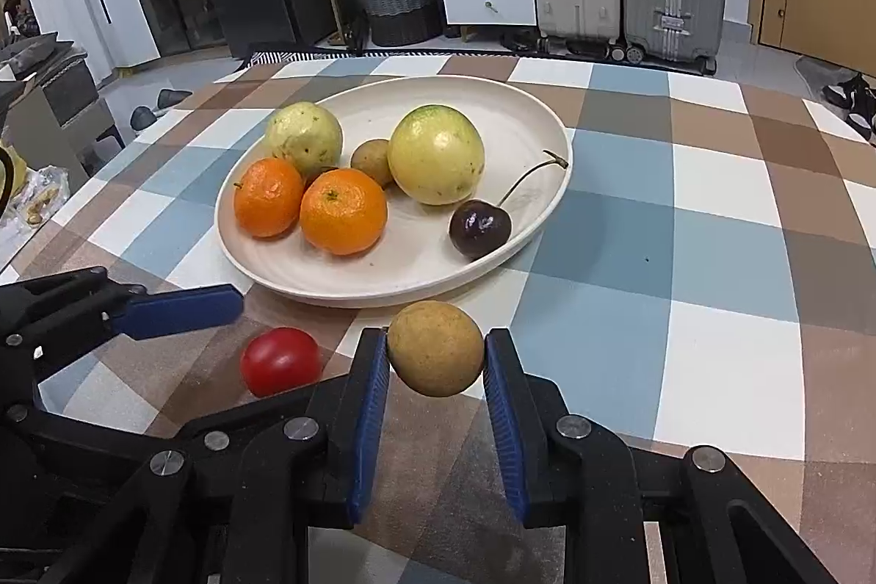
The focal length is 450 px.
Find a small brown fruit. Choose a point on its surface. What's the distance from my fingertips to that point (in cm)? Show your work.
Where the fingertips would meet: at (437, 357), depth ≈ 12.9 cm
Small brown fruit: at (435, 343), depth ≈ 11.6 cm
Forward = object depth - fingertip depth = 11.6 - 12.9 = -1.3 cm
Right of the fingertips ≈ -0.1 cm
Down from the fingertips ≈ -0.8 cm
Total distance = √(forward² + right² + down²) = √((-1.3)² + (-0.1)² + (-0.8)²) = 1.5 cm
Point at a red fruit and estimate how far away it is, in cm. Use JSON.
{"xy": [280, 360], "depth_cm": 17.4}
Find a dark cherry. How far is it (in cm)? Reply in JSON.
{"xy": [479, 227], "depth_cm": 21.9}
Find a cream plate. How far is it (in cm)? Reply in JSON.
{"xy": [414, 260], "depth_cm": 24.1}
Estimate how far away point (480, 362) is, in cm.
11.9
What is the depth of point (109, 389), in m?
0.205
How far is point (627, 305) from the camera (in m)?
0.198
